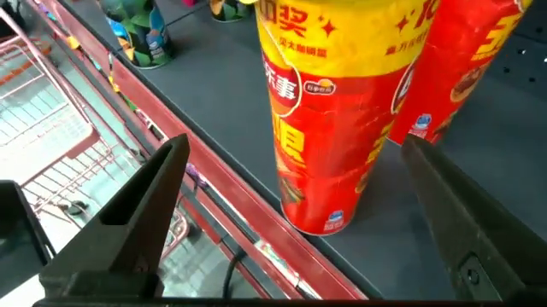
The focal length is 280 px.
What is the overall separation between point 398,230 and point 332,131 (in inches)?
6.26

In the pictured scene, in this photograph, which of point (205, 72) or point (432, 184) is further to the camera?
point (205, 72)

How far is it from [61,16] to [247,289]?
1003mm

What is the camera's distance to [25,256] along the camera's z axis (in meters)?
0.393

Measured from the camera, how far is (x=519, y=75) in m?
0.314

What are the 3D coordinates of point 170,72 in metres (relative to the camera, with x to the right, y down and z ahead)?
(-0.140, -0.114, 0.383)

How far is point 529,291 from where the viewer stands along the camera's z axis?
64 mm

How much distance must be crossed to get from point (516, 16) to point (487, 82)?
0.192 meters

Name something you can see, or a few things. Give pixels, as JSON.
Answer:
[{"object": "cart", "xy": [51, 128]}]

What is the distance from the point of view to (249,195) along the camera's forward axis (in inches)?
10.70

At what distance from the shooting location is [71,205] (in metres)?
1.290

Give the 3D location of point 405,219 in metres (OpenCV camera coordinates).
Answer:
(0.114, 0.056, 0.242)

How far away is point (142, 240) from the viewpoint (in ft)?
0.265

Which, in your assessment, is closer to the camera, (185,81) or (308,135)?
(308,135)

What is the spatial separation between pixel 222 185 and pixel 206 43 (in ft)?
0.769

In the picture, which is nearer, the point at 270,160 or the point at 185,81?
the point at 270,160

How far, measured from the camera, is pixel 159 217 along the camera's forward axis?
0.304ft

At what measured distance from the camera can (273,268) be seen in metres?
0.630
